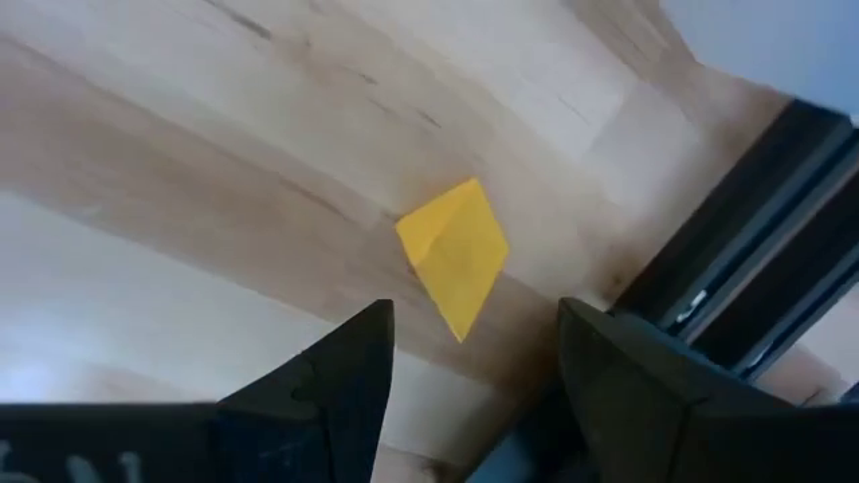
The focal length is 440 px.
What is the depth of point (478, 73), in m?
0.128
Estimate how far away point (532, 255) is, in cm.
16.1
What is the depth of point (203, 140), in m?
0.116
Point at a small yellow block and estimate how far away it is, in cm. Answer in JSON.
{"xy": [455, 255], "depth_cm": 14.8}
